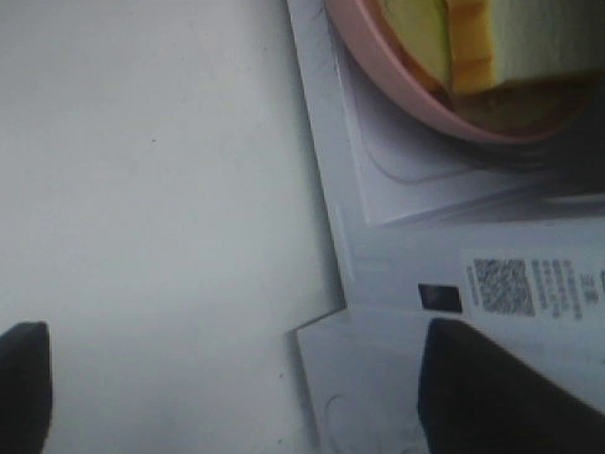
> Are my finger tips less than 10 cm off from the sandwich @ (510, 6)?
No.
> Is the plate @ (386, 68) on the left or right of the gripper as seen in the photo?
Going by the photo, right.
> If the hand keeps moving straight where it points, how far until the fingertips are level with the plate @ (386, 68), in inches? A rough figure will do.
Around 7 in to go.
